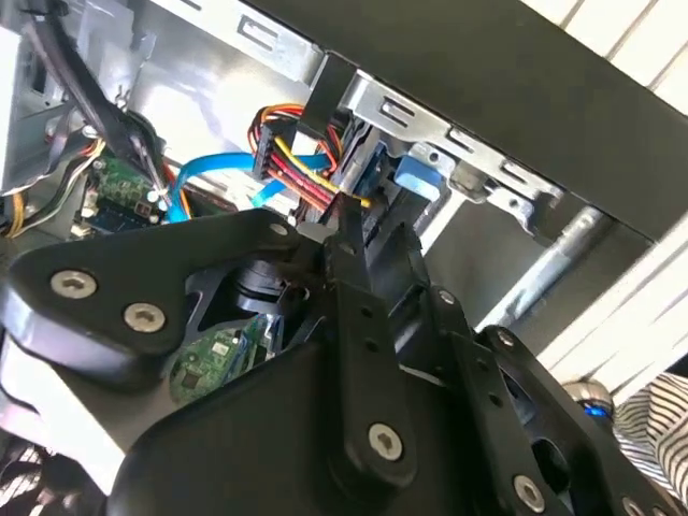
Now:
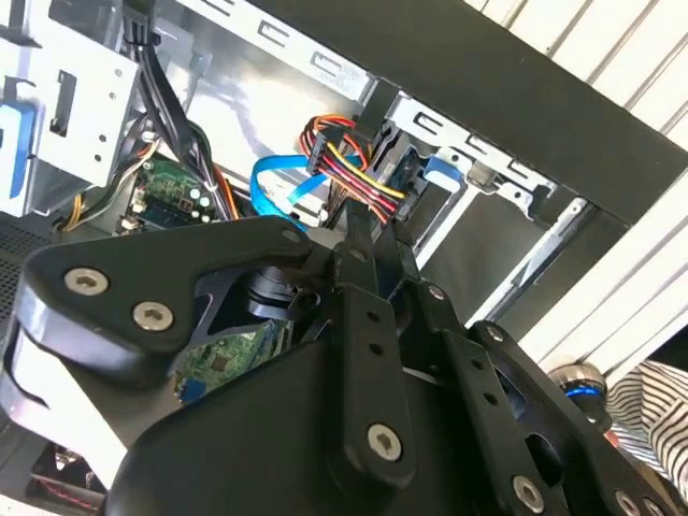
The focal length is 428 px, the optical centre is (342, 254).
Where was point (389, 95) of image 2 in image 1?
[343, 74]
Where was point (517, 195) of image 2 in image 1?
[513, 203]
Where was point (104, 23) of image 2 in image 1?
out of view
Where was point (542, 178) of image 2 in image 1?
[544, 183]
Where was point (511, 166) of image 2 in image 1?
[504, 167]
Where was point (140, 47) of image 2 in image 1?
[39, 17]
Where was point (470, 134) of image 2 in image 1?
[450, 126]
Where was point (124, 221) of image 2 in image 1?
[73, 227]
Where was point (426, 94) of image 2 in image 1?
[390, 72]
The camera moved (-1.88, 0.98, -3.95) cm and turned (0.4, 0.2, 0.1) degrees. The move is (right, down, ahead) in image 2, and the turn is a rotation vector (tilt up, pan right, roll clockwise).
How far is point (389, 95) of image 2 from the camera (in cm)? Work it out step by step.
Match in image 1: (343, 74)
Lens distortion: small
Corrected for the turn = (343, 74) rotated by (-0.4, -0.2, -0.1) degrees = (341, 78)
Shift in x = 341 - 389 = -48 px
Pixels from centre = 341 - 342 = -1 px
Depth = (focal length * move right - pixels from centre * move ahead) / shift = (428 * (-1.88) - (-1) * (-3.95)) / (-48) = (-804.64 - 3.95) / (-48) = -808.59 / (-48) = 16.8 cm
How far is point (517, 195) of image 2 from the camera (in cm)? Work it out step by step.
Match in image 1: (513, 203)
Lens distortion: small
Corrected for the turn = (513, 203) rotated by (-0.4, -0.2, -0.1) degrees = (511, 206)
Shift in y = 206 - 195 = 11 px
Pixels from centre = 206 - 254 = -48 px
Depth = (focal length * move down - pixels from centre * move ahead) / shift = (428 * 0.98 - (-48) * (-3.95)) / 11 = (419.44 - 189.6) / 11 = 229.84 / 11 = 20.9 cm
